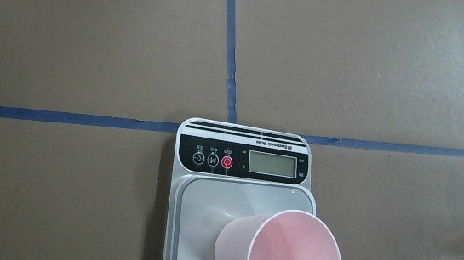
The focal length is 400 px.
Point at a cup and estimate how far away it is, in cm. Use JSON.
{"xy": [285, 251], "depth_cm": 33.5}
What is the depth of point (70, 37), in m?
0.38
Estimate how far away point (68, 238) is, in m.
0.34
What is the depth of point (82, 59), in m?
0.37
